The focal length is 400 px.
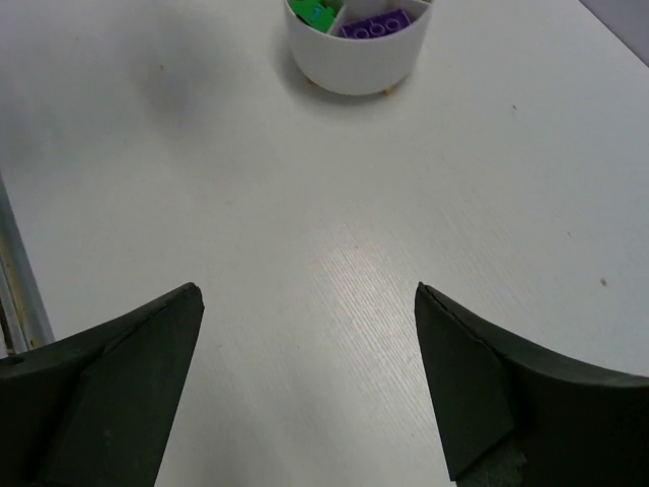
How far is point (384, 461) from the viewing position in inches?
13.14

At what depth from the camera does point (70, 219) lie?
409mm

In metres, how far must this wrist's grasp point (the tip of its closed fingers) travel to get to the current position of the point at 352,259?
0.243

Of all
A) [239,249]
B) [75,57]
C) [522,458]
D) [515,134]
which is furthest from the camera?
[75,57]

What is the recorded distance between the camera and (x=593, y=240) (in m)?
0.391

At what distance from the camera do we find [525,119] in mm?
436

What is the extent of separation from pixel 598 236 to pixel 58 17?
0.679 m

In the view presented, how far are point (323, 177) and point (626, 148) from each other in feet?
1.070

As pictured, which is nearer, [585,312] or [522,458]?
[522,458]

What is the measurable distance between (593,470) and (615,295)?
1.297 ft

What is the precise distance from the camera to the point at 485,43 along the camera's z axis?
18.48 inches

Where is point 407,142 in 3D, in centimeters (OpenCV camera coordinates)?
(8.9, -11.6, 43.0)

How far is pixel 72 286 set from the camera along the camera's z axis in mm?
387

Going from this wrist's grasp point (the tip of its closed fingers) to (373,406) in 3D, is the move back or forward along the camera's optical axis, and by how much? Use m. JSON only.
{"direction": "forward", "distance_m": 0.198}

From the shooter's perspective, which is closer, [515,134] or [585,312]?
[585,312]

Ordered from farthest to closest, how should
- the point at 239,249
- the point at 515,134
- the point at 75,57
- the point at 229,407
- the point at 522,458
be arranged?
the point at 75,57, the point at 515,134, the point at 239,249, the point at 229,407, the point at 522,458

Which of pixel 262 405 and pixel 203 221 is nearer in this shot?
pixel 262 405

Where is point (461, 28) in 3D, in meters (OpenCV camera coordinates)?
(0.166, -0.267, 0.477)

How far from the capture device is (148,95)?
1.496ft

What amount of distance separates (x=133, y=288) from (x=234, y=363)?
0.413ft

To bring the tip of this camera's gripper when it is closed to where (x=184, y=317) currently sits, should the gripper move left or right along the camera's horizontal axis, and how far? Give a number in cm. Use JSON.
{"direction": "left", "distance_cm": 4.0}

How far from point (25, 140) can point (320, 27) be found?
1.152ft

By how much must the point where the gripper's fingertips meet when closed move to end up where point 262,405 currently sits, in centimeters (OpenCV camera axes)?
(-4.9, 12.1, 20.0)

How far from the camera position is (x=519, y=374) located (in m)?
0.072

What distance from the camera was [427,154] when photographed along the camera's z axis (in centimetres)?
42.4

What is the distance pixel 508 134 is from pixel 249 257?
0.307 meters

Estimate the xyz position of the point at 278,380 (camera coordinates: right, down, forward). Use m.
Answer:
(-0.042, 0.118, 0.356)
